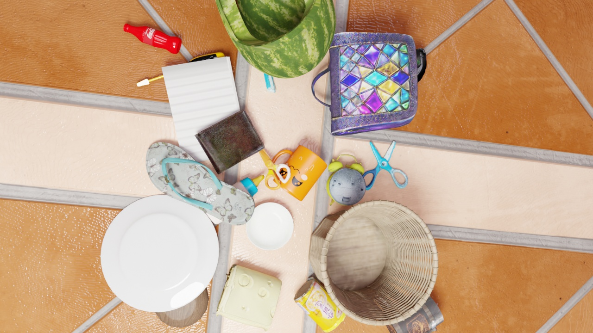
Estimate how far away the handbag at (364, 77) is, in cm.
91.6
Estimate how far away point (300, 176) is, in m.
0.89
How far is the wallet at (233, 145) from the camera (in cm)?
91.3
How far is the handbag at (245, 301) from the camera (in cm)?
89.6
